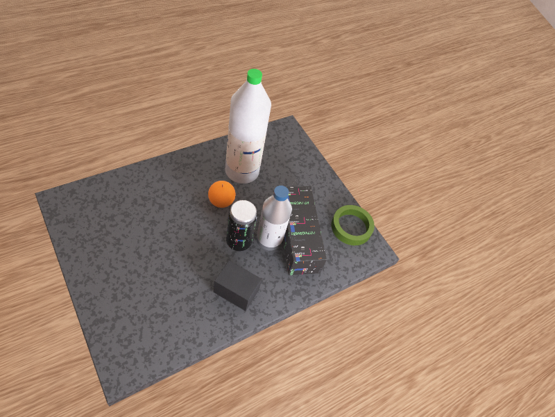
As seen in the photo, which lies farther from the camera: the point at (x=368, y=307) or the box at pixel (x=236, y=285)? the point at (x=368, y=307)
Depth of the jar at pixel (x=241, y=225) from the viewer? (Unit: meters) 0.97 meters
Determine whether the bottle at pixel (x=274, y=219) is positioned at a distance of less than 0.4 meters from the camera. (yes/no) no
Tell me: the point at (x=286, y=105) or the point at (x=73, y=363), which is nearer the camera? the point at (x=73, y=363)
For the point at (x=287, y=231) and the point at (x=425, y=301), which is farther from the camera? the point at (x=425, y=301)
